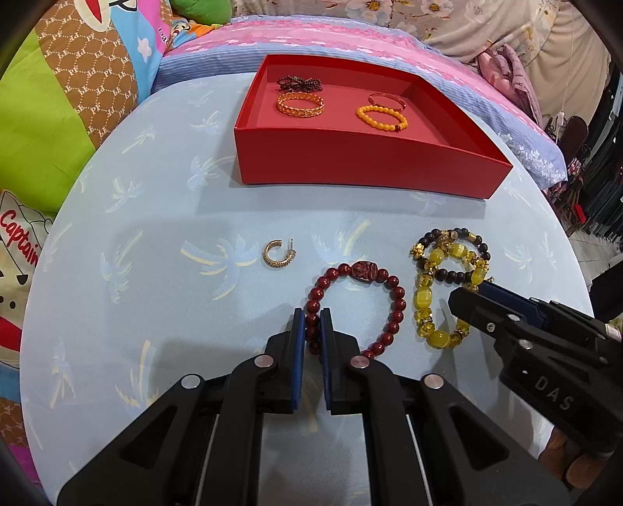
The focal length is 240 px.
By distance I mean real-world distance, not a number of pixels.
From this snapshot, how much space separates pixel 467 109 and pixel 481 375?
0.560 metres

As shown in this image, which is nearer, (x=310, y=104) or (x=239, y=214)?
(x=239, y=214)

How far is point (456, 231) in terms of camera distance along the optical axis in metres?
0.166

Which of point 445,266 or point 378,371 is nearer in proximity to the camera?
point 378,371

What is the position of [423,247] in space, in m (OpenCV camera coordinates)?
(0.079, -0.004, 0.155)

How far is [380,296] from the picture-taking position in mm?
139

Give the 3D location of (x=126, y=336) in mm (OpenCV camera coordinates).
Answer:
(-111, 51, 106)

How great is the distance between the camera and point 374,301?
0.449ft

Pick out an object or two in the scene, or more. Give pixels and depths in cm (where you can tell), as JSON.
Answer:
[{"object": "orange bead bracelet", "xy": [382, 117]}, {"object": "pale blue desk", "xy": [155, 296], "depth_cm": 12.2}, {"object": "red box", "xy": [365, 164], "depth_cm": 16.0}]

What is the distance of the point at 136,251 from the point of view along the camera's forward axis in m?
0.135

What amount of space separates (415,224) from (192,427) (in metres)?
0.181

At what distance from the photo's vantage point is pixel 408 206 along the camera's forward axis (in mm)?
179

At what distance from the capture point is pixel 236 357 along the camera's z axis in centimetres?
11.3

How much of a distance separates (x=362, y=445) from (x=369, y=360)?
0.218ft

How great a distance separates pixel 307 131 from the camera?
134 mm

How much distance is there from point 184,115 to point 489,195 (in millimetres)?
360

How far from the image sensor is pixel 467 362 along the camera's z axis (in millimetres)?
119

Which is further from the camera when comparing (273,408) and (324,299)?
(324,299)
